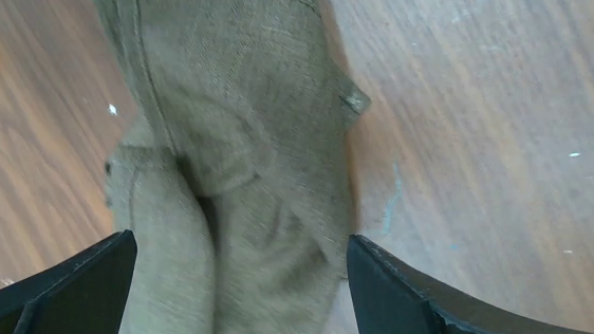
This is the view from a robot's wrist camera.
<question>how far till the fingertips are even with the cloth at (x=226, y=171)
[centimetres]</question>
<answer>6.8 cm</answer>
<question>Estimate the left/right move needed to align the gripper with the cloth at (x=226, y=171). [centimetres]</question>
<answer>left 1.1 cm</answer>
